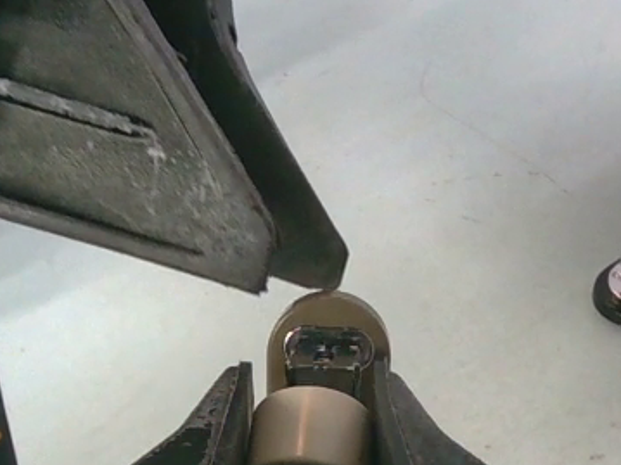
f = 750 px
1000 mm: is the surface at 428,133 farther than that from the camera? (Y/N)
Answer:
N
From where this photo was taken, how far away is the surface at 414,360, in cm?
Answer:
about 33.9 cm
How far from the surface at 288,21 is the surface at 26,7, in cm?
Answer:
about 47.2 cm
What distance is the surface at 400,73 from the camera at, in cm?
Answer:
about 51.6 cm
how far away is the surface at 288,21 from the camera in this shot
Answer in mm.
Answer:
about 608 mm
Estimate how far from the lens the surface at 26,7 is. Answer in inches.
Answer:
about 6.0 in
